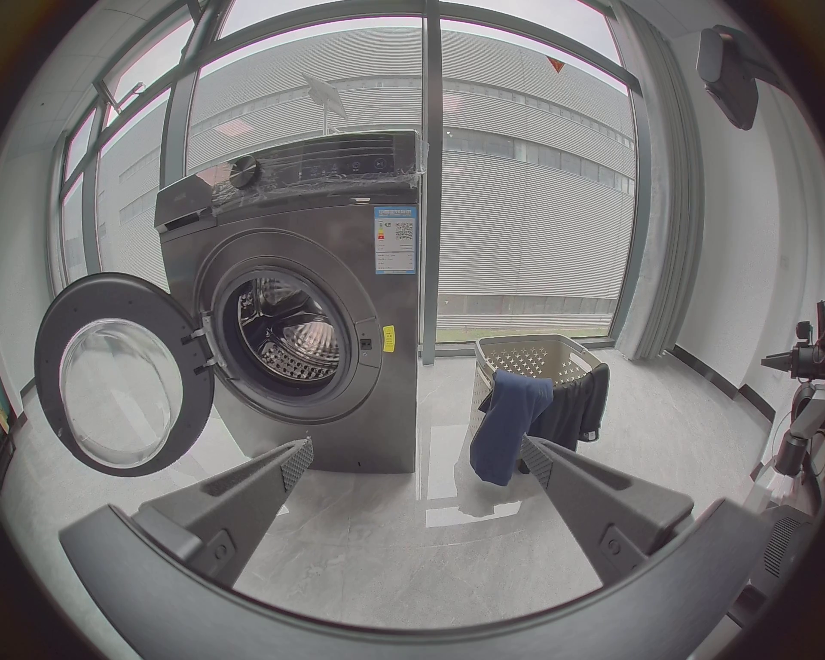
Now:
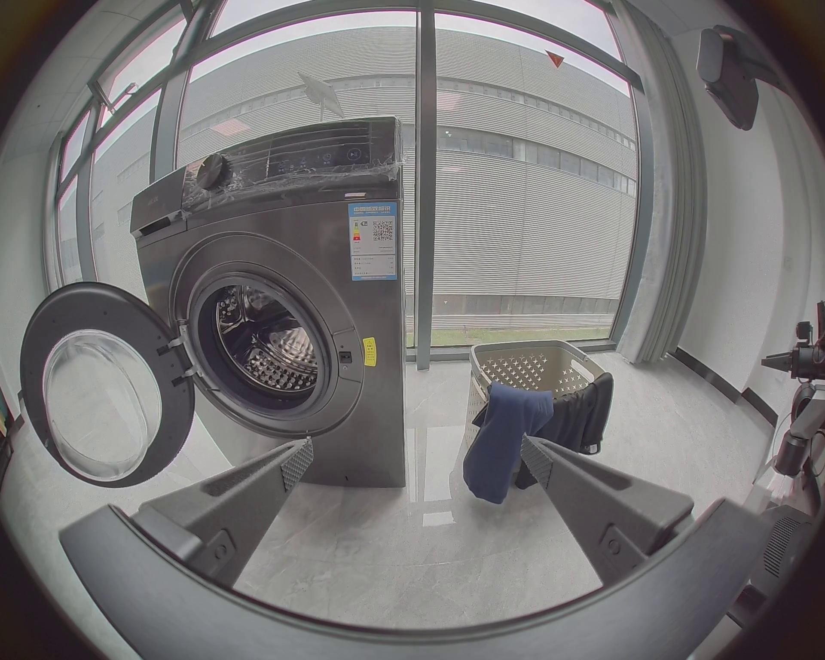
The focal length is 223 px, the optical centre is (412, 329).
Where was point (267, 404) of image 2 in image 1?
[286, 392]
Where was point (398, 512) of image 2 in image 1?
[409, 496]
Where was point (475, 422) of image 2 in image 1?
[480, 408]
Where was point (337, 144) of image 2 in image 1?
[364, 154]
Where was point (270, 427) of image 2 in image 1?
[287, 414]
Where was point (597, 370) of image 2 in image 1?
[595, 361]
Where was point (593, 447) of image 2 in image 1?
[592, 434]
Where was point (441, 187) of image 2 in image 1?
[442, 188]
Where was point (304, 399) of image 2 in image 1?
[322, 386]
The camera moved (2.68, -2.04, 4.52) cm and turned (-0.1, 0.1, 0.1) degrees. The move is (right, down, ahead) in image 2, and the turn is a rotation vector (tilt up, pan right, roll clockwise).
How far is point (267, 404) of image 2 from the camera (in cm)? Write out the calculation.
Match in image 1: (286, 392)
Lens distortion: too large to triangulate
Estimated depth: about 45.3 cm
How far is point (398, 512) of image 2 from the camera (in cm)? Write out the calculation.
Match in image 1: (409, 496)
Lens distortion: too large to triangulate
Estimated depth: about 50.6 cm
